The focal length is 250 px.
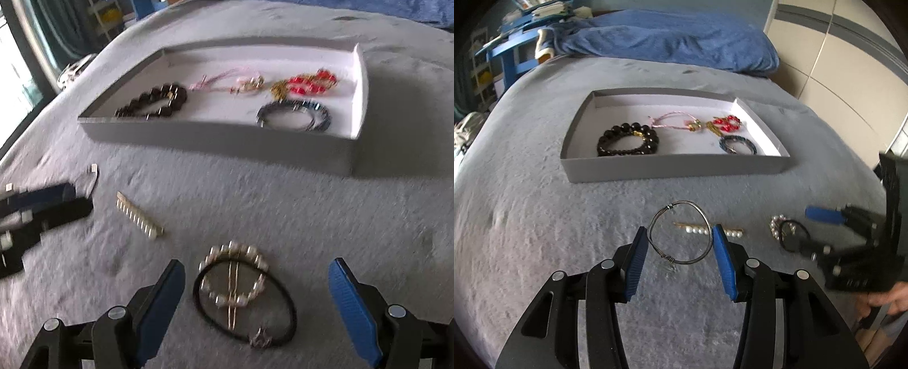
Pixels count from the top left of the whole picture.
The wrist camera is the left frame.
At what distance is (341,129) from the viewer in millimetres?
187

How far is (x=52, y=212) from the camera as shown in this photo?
12.3cm

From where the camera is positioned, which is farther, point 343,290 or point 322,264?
point 322,264

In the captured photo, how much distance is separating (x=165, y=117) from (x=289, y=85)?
0.135 m

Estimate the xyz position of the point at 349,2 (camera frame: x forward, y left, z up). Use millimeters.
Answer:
(580, -383, 626)

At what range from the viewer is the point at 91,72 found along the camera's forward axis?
468mm

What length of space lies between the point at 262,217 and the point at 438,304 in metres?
0.125

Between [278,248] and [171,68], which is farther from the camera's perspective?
[171,68]

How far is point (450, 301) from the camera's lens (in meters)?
0.085

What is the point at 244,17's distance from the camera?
20.24 inches

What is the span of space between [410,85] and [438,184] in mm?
166

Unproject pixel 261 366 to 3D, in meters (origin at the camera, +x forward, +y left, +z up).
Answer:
(0.097, -0.015, -0.090)

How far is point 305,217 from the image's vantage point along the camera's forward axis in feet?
0.480

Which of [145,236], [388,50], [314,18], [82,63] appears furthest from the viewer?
[82,63]

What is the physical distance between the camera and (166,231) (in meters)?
0.163

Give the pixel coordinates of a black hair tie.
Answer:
(236, 280)

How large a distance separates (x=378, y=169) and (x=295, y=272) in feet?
0.327

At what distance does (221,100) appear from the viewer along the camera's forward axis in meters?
0.250
